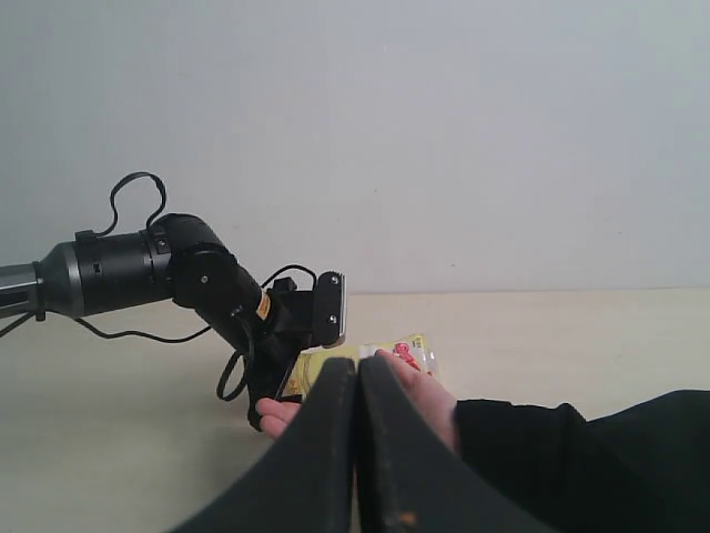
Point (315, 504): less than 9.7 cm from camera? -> Yes.
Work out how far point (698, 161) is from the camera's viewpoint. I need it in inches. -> About 25.5 in.
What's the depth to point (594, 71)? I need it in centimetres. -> About 62.6 cm.
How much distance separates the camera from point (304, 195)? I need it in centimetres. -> About 78.4 cm.
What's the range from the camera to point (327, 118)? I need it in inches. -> About 28.4 in.
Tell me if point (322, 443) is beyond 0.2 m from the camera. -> No.
